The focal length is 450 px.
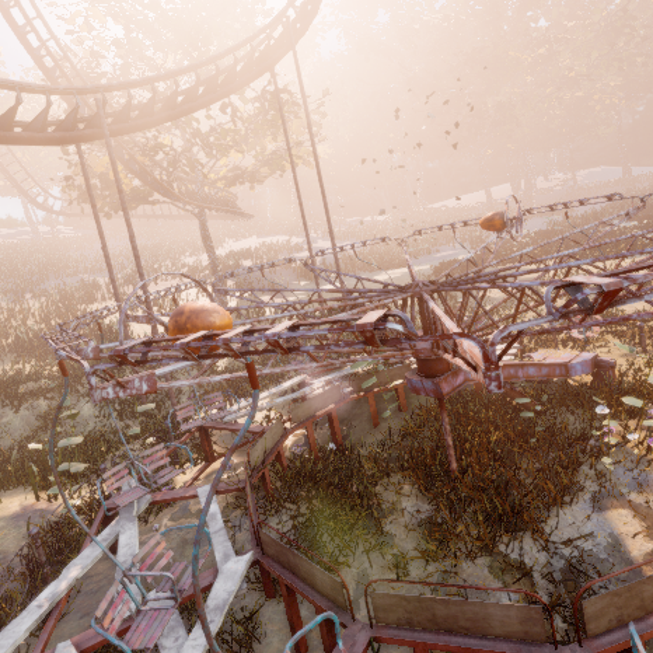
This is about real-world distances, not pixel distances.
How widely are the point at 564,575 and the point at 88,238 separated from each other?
71.4m

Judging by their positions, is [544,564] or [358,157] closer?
[544,564]

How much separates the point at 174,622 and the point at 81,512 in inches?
240

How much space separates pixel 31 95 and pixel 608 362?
234 feet

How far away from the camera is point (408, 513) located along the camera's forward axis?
7.37 meters

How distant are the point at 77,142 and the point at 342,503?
11.9 metres

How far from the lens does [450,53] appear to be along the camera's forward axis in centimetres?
5541

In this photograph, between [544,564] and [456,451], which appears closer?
[544,564]

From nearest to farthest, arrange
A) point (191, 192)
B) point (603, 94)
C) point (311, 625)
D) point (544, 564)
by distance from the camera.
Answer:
point (311, 625) → point (544, 564) → point (191, 192) → point (603, 94)

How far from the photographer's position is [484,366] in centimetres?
202

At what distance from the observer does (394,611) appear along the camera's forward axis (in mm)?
4523

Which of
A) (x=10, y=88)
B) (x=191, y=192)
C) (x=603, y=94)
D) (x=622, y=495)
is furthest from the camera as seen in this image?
(x=603, y=94)

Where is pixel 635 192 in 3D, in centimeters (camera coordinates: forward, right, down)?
(5256, 3531, -1561)

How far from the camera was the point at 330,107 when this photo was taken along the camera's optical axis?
184 feet

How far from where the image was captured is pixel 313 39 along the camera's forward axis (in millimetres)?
53711

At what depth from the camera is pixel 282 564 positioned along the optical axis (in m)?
5.57

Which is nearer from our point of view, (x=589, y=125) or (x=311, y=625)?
(x=311, y=625)

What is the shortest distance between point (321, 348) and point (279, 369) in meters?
2.25

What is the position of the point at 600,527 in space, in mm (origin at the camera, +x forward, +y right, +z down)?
(6401, 3569, 2597)

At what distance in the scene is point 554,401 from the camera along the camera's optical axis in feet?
32.6

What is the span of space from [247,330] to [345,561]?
590cm

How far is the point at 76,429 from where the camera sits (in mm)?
14489

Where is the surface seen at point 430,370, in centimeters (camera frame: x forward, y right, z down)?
(694, 154, 63)
